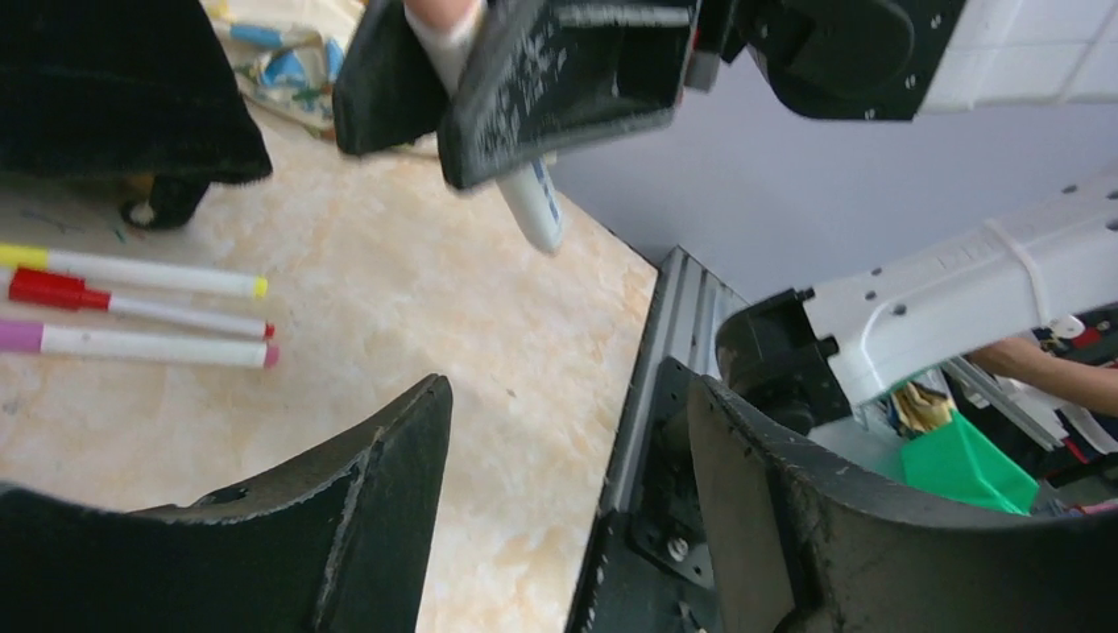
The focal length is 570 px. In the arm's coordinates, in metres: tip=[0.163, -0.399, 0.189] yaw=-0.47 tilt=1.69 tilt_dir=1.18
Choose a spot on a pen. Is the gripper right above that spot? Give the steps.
Pen: at (95, 267)
Spot straight below the gripper: (353, 615)
Gap right in the image ≈ -0.164 m
Gap up in the image ≈ 0.113 m
Image right, in the arm's axes = (cos(yaw), sin(yaw)) = (cos(-0.47), sin(-0.47)) = (0.892, -0.453)
Image up, in the arm's axes = (-sin(yaw), cos(yaw)) = (0.453, 0.892)
Move = gap right * image right + gap up * image up = -0.164 * (0.892, -0.453) + 0.113 * (0.453, 0.892) = (-0.095, 0.175) m
Target = tip + move = (0.163, -0.399) + (-0.095, 0.175) = (0.068, -0.224) m
Distance to move = sqrt((-0.095)^2 + 0.175^2) = 0.199 m
Lined up (within 0.02 m)? 0.199 >= 0.02, so no
